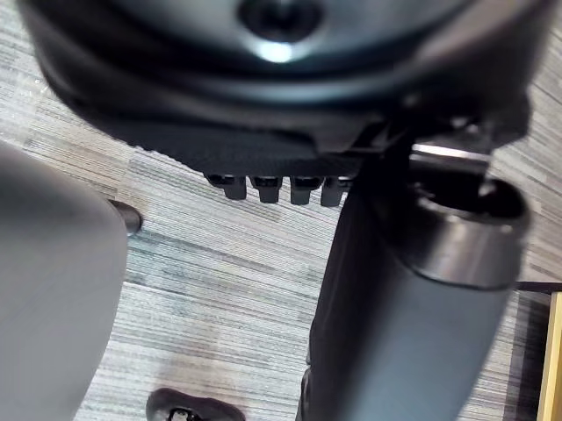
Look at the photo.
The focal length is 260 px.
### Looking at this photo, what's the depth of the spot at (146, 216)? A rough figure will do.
19 inches.

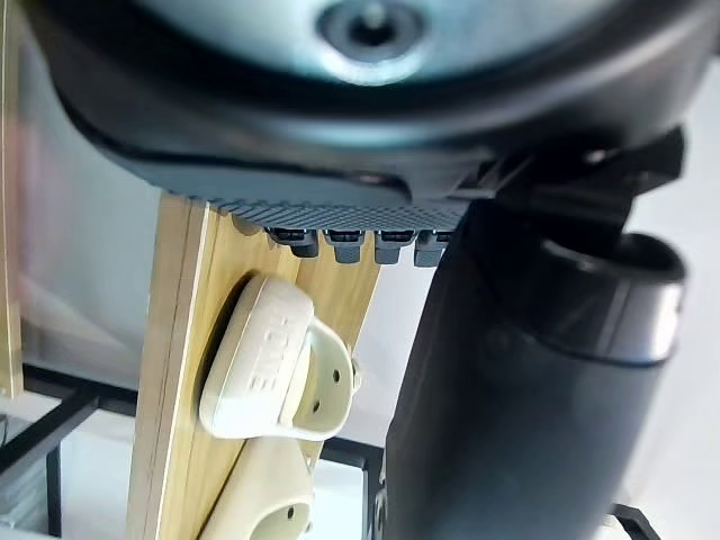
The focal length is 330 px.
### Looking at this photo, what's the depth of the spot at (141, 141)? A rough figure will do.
2 inches.

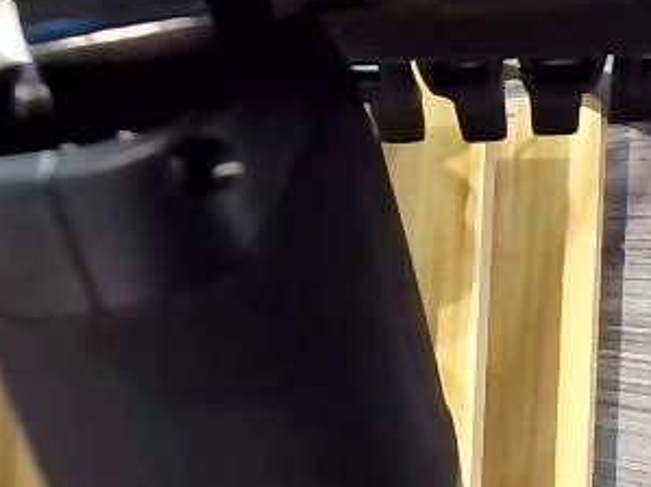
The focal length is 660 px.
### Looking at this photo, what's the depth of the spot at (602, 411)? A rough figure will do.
23 inches.

